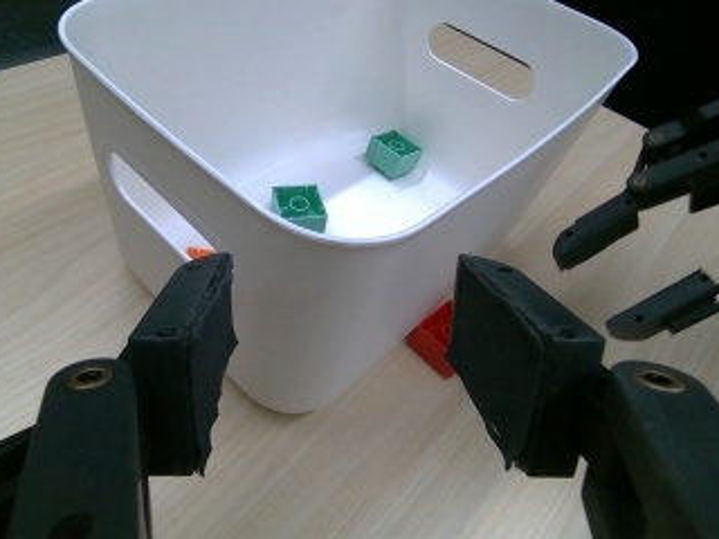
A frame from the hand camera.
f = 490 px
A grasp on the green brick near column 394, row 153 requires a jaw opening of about 37 millimetres.
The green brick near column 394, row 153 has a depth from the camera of 369 millimetres.
